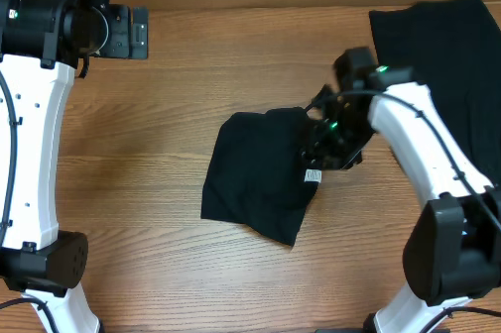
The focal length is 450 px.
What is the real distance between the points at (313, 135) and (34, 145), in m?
0.465
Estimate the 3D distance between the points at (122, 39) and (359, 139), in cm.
38.9
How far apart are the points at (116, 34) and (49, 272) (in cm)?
31.3
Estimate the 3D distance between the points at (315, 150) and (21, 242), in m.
0.473
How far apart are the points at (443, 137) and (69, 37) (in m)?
0.417
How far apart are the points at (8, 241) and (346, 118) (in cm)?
50.3
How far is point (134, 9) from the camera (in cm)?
60.1
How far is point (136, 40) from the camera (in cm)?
60.4
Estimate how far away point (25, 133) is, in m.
0.413
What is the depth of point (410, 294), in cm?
57.3
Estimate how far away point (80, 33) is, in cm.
43.9
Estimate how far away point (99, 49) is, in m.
0.564
